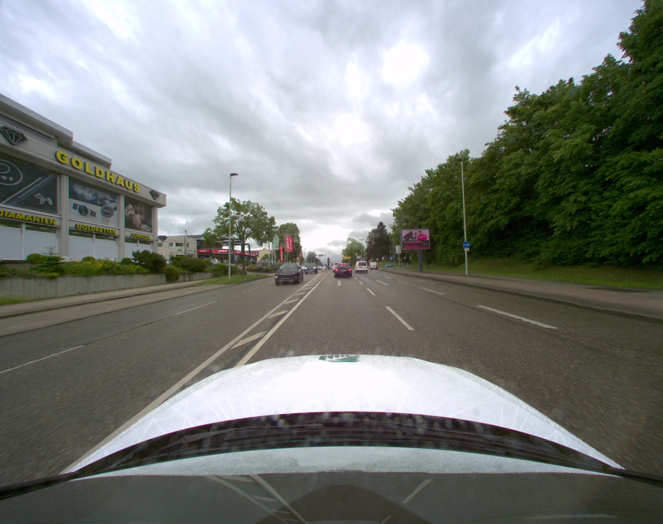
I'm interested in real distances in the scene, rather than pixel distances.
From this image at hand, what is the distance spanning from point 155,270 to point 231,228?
7603 mm

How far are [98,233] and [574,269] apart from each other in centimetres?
3853

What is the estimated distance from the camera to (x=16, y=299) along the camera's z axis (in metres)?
11.1

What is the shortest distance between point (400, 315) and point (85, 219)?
93.6 ft

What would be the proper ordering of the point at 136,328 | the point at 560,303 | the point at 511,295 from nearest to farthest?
the point at 136,328
the point at 560,303
the point at 511,295

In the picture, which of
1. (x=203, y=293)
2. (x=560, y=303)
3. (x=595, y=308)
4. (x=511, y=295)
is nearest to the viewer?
(x=595, y=308)

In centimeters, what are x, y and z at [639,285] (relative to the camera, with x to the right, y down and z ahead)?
(1372, 111, 1123)

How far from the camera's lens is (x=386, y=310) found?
7.79 m

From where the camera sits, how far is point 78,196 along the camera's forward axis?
69.8ft

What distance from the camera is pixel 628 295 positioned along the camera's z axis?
29.5ft

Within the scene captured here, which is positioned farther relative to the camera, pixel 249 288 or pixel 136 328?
pixel 249 288

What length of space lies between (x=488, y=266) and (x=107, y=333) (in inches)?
1166

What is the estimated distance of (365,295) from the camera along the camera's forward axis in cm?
1137

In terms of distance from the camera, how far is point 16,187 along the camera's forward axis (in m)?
17.0

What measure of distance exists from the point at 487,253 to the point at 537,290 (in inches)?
750

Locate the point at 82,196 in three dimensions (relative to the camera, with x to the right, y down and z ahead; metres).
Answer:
(-22.10, -5.46, 21.59)

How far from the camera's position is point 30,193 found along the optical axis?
17.8m

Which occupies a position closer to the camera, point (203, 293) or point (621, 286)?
point (621, 286)

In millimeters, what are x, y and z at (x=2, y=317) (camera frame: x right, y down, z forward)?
(-11000, 1841, 8173)

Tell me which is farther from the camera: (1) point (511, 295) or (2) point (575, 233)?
(2) point (575, 233)

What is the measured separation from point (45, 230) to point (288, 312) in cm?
2712

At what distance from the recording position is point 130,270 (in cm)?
1953

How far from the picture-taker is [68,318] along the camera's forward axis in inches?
330
